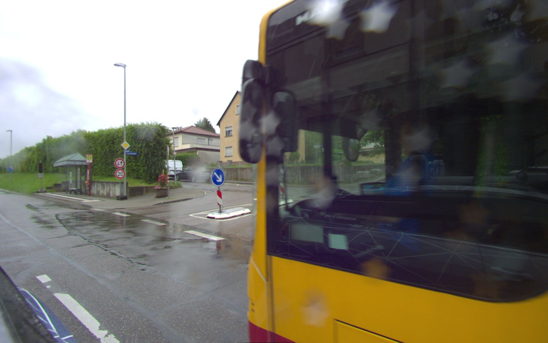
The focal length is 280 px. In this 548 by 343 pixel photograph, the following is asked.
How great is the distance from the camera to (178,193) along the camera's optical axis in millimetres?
18290

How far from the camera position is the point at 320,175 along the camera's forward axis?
864 inches

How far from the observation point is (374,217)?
8.70m

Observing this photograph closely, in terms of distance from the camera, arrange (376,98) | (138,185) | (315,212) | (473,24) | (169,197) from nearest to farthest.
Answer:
(473,24), (376,98), (315,212), (169,197), (138,185)

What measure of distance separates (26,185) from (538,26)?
44552 mm

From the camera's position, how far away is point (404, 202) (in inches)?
447

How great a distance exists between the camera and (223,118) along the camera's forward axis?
40209mm

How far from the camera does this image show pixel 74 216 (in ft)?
35.2

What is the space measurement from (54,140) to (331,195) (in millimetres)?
38123

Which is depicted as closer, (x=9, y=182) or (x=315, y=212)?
(x=315, y=212)

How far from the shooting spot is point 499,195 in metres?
1.33

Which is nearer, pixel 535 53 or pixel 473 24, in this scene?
pixel 535 53

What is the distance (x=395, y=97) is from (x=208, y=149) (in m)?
44.9

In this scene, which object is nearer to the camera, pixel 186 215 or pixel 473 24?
pixel 473 24

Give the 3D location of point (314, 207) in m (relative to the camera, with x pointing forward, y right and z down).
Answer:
(10.70, 1.68, 1.34)

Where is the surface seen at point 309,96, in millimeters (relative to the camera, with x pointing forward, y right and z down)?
(1871, 261, -472)

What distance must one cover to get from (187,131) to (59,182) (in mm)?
22785

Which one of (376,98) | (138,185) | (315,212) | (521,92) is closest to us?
(521,92)

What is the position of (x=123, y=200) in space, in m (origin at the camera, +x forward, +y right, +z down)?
(17.09, -8.80, 1.75)

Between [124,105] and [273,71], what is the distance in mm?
18903

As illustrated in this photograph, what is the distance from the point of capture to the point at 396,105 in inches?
225

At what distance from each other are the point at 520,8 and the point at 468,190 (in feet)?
2.53

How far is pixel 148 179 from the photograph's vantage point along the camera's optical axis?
766 inches
